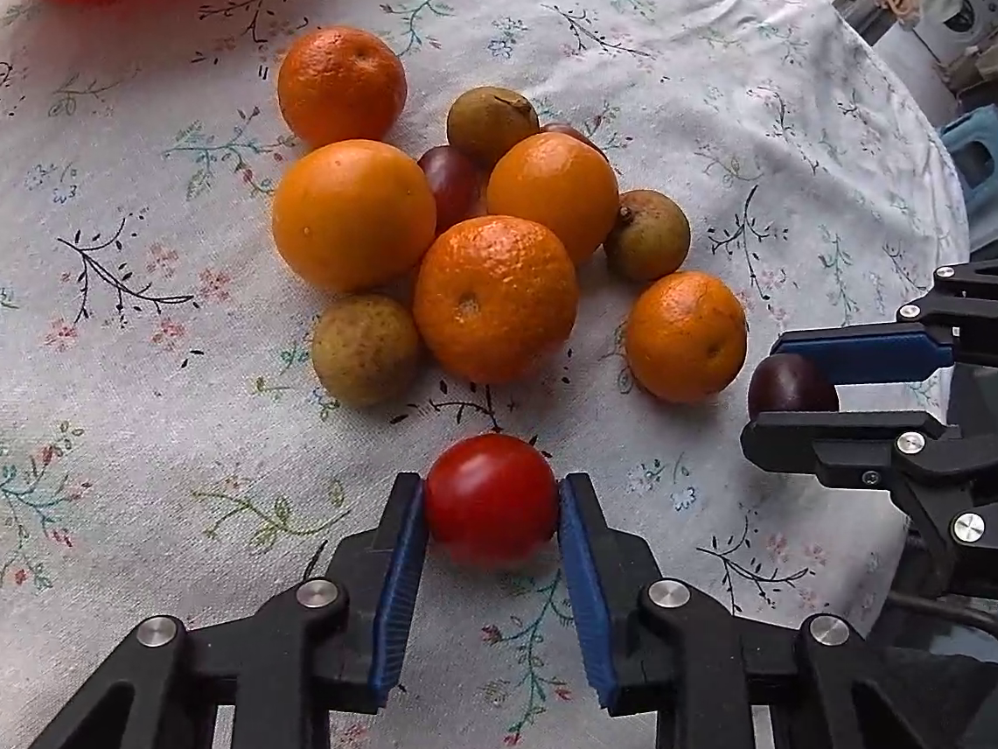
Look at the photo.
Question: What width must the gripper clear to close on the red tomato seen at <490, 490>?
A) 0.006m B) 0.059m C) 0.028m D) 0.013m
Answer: C

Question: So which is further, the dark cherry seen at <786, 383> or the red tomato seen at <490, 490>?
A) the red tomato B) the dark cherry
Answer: B

